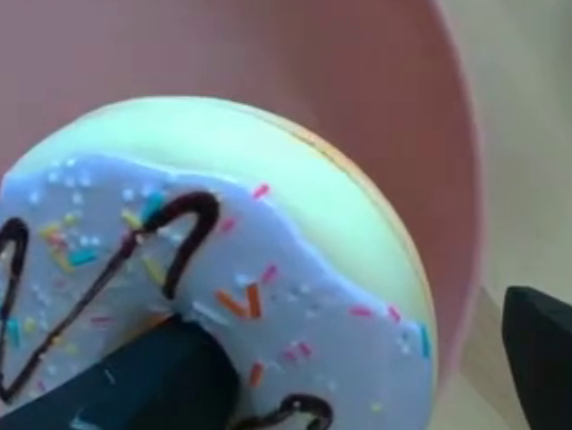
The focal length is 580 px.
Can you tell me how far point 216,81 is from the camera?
0.15 m

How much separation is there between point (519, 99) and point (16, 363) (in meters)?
0.13

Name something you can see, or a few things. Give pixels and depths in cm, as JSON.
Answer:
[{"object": "pink-white sprinkled donut", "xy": [198, 313], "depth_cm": 8.2}]

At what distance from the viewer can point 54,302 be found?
87 mm

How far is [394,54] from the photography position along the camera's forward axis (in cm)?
14.0

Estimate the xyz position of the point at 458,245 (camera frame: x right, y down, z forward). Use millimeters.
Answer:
(45, 8, 146)

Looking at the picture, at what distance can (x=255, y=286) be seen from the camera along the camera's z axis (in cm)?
7.9

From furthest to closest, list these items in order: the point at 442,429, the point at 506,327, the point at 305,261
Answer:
the point at 442,429, the point at 506,327, the point at 305,261

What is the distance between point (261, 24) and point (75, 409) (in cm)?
10.8

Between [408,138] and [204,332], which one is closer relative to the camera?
[204,332]

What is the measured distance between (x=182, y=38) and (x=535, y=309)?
0.347 ft

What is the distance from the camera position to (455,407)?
165 mm

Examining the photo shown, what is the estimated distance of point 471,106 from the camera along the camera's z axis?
144 millimetres

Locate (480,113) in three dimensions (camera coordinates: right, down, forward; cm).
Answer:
(5.1, -2.6, 14.8)

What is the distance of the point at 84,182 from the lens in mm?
80

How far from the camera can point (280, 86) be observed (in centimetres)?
14.8

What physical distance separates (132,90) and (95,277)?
0.08m
